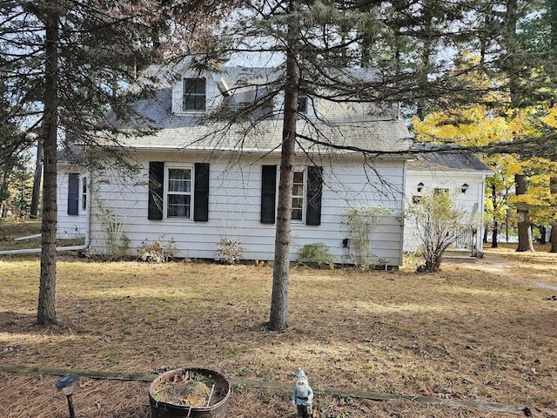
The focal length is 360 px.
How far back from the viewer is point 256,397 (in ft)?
8.95

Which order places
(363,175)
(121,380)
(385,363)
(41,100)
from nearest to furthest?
(121,380) → (385,363) → (41,100) → (363,175)

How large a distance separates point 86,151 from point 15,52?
4.37 feet

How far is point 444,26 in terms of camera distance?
12.4 feet

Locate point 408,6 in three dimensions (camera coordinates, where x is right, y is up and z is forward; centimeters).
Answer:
(132, 206, 370)

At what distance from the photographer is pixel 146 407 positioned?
8.41 feet

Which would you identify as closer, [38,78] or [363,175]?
[38,78]

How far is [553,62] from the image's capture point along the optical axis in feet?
10.5

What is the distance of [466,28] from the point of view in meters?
3.68

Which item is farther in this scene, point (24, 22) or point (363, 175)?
point (363, 175)

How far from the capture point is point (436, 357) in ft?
11.9

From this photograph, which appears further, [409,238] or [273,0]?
[409,238]

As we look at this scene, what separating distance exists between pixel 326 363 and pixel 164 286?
4.09 metres

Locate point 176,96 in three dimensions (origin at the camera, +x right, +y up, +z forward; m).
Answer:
(-2.79, 3.07, 9.92)

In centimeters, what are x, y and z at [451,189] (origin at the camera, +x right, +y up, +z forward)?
(573, 65, 1208)

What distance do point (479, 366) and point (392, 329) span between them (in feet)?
3.73

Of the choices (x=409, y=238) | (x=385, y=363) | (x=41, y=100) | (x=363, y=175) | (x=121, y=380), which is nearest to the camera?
(x=121, y=380)

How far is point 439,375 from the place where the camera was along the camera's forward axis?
320cm

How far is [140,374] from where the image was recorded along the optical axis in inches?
118

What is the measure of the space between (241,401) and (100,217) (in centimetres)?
803

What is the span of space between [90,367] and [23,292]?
12.1 ft

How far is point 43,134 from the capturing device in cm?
411

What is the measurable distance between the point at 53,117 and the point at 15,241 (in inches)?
426
